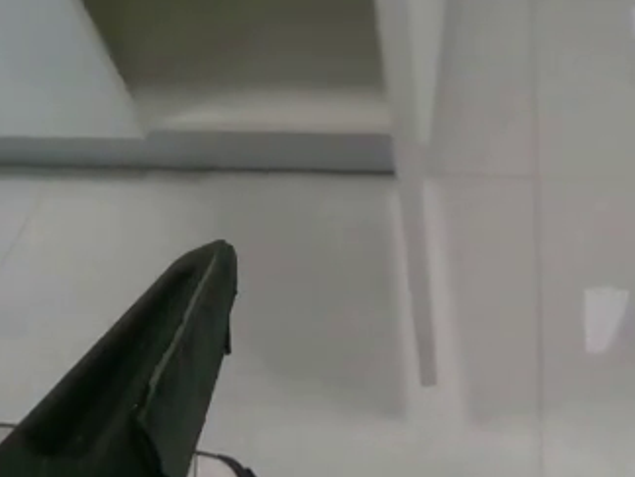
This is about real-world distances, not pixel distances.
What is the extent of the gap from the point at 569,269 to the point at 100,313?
653mm

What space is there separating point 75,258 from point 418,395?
0.561 meters

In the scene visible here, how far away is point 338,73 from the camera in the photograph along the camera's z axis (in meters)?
0.972

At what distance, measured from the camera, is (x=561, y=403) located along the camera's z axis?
0.722 meters

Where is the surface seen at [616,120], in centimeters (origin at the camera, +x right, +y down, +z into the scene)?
(48.3, -19.4, 97.8)

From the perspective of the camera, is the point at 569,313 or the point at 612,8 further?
the point at 612,8

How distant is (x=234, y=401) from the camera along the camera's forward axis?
32.19 inches

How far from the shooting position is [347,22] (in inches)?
41.06

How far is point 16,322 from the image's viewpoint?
38.16 inches

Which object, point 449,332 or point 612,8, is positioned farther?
point 612,8

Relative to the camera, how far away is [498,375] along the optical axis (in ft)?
2.494

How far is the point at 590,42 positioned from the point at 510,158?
323mm

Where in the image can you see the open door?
(408,106)

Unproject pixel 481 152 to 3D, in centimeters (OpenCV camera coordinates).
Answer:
(25.9, -13.7, 98.9)

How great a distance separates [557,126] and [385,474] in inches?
24.23

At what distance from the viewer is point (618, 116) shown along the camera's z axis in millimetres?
983

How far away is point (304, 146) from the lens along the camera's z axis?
104.0 cm
